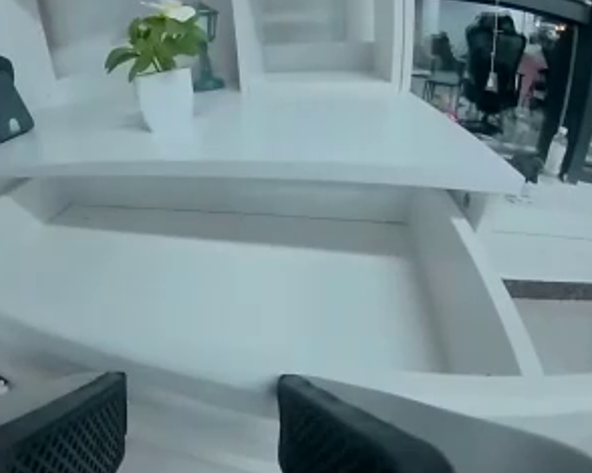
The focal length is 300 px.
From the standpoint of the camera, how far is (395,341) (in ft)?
0.849

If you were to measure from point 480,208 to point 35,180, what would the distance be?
556mm

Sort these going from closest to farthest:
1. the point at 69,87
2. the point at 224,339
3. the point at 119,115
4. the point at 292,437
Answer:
the point at 292,437 < the point at 224,339 < the point at 119,115 < the point at 69,87

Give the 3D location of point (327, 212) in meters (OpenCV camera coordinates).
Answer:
(0.041, -0.031, 0.410)

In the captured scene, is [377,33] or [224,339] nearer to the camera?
[224,339]

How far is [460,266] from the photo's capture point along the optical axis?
0.245m

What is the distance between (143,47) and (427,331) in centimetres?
38.3

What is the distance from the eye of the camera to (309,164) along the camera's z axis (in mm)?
234

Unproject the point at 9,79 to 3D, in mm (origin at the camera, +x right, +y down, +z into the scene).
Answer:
(-476, -284, 338)

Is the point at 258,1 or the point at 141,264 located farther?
the point at 258,1

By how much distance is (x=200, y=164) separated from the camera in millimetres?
238

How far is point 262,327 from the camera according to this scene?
26.2 centimetres

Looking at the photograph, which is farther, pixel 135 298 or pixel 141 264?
pixel 141 264

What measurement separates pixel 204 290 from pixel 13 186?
0.347 meters

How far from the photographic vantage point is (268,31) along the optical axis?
718mm

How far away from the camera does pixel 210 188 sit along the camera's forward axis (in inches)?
15.89

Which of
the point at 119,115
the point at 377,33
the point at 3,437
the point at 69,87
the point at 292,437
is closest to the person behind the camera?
the point at 3,437

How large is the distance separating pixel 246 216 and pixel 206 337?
0.202 metres

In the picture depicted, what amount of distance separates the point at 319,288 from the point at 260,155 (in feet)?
0.463

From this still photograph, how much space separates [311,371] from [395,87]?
52.7 centimetres

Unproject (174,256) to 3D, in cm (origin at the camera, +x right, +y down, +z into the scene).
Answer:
(-13.9, 2.4, 33.2)

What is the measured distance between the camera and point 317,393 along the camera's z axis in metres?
0.095

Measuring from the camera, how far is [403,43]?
471 mm
